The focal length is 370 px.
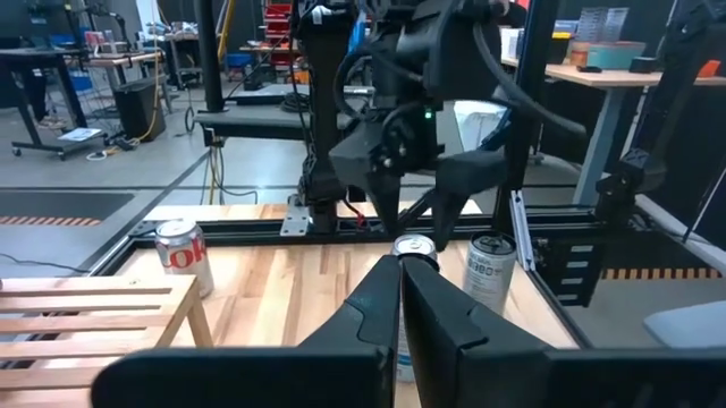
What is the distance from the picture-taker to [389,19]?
302mm

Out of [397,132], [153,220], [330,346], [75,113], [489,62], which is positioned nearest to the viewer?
[330,346]

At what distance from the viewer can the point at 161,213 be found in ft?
2.696

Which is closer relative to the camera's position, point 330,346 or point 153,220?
point 330,346

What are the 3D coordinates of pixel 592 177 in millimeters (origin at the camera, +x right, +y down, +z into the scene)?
(1500, -200, 2416)

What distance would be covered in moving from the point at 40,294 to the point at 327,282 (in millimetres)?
370

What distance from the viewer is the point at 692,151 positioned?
202.9cm

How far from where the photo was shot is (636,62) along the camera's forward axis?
6.956 feet

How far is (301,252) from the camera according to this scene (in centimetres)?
70.2

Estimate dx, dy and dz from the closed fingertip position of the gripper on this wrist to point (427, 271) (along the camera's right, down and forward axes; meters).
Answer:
(0.005, -0.003, -0.017)

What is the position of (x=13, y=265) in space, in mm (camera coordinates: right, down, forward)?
(-1959, 324, 2018)

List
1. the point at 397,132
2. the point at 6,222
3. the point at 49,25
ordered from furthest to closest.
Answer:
the point at 49,25 > the point at 6,222 > the point at 397,132

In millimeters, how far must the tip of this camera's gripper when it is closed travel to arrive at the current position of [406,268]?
14

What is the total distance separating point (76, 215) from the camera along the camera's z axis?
2.513m

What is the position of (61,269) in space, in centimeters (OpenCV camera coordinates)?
(-167.2, 33.9, 199.5)

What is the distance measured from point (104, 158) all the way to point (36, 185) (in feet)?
2.120

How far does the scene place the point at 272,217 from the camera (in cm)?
80.8

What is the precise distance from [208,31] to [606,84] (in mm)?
1893

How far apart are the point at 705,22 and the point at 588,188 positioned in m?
2.170

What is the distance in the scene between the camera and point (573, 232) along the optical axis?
760mm

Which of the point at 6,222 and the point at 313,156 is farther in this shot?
the point at 6,222

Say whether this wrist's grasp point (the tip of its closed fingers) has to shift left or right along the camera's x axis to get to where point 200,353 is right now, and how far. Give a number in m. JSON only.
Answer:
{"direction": "left", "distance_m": 0.026}

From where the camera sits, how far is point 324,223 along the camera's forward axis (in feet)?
2.372

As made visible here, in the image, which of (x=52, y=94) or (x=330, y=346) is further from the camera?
(x=52, y=94)

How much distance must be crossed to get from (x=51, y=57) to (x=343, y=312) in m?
4.518

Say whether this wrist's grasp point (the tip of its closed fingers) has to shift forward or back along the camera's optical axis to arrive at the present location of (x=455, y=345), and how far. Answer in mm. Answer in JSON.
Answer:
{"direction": "back", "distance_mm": 50}

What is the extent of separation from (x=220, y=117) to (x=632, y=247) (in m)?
1.084
